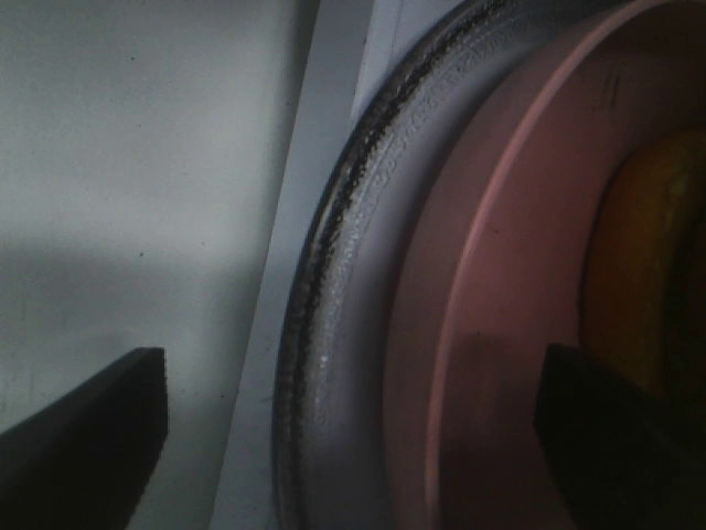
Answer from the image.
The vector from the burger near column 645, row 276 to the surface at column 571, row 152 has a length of 4 centimeters.
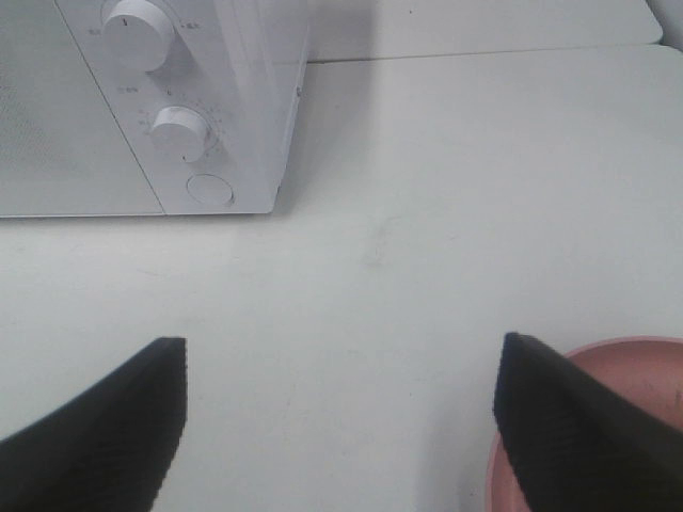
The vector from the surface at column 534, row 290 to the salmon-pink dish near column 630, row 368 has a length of 8 centimeters.
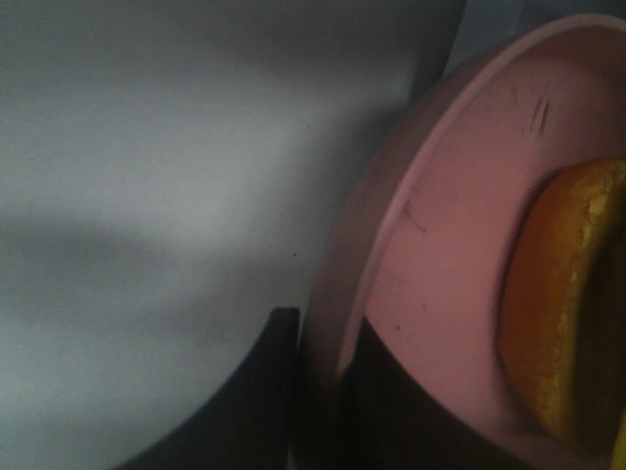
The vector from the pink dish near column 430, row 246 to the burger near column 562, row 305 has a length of 4 centimeters.
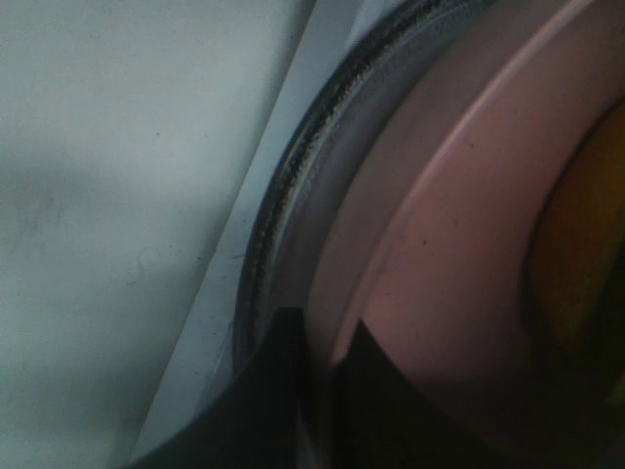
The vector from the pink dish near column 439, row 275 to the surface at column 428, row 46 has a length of 8 centimeters.
